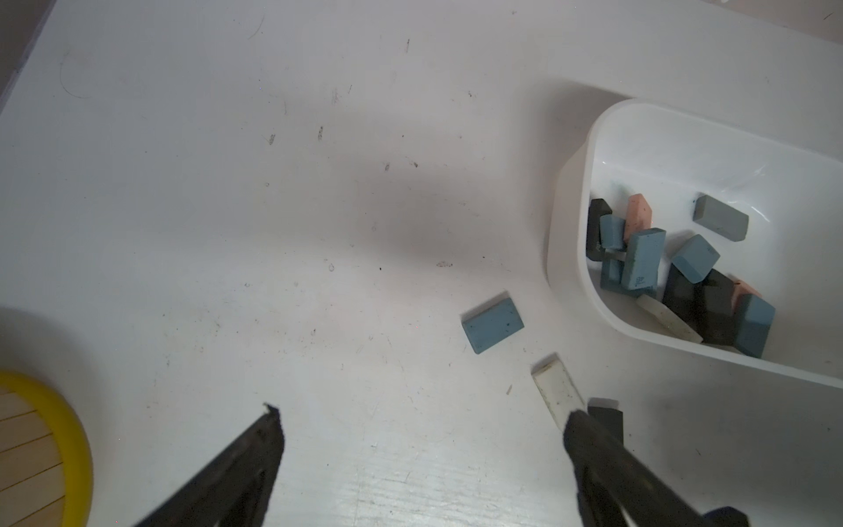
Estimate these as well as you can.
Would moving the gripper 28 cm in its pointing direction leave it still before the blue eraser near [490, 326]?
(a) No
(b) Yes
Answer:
(a) No
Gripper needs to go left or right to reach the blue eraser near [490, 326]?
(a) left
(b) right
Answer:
(b) right
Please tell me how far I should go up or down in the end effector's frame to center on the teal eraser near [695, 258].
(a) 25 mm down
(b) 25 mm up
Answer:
(a) 25 mm down
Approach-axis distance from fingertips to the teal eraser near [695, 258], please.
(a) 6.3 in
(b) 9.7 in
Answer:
(a) 6.3 in
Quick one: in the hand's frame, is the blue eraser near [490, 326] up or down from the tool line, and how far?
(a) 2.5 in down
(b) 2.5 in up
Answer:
(a) 2.5 in down
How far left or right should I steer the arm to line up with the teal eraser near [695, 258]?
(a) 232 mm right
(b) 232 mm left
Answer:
(a) 232 mm right
